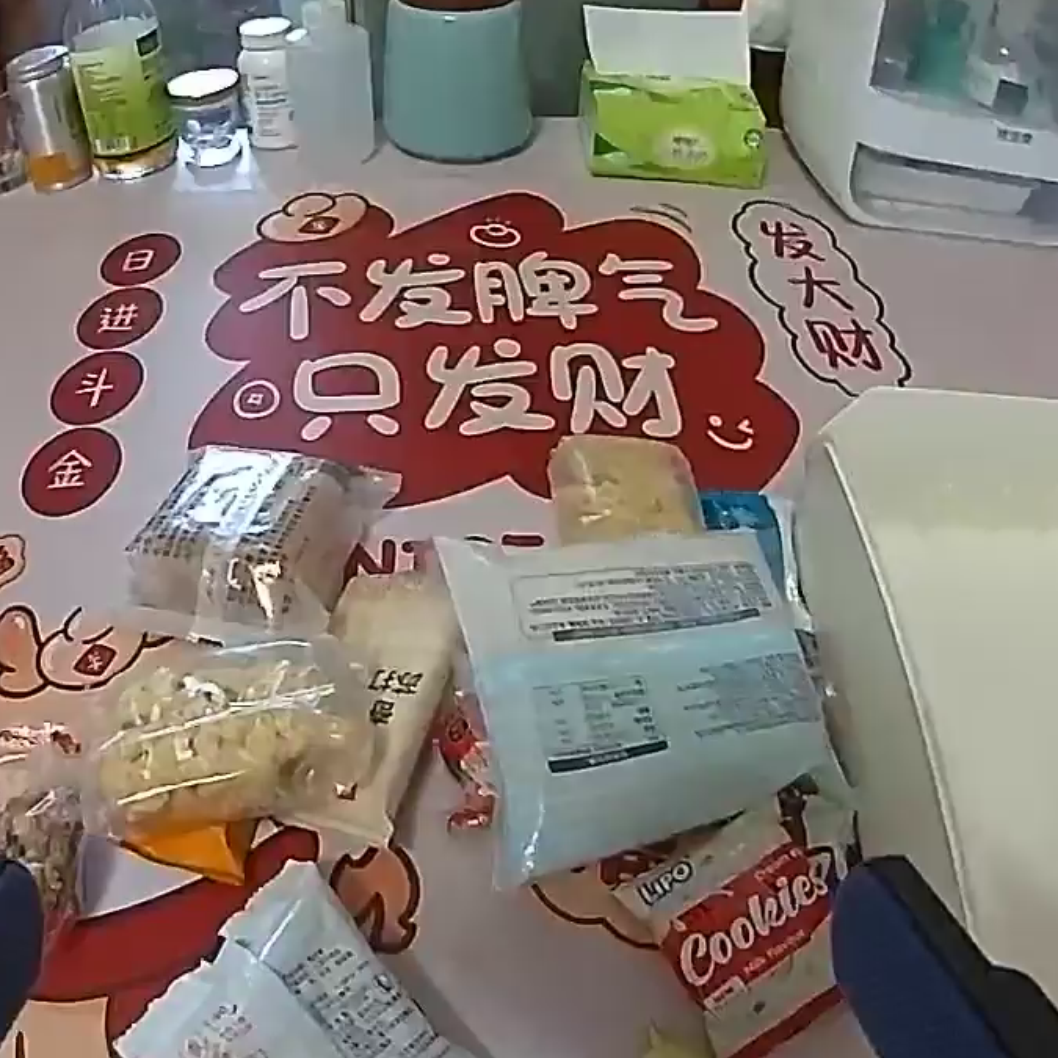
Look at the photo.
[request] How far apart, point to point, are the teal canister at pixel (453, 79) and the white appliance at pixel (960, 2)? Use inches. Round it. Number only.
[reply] 14
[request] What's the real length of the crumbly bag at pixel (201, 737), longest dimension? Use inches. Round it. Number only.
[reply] 4
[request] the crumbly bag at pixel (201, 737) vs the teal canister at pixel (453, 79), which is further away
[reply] teal canister
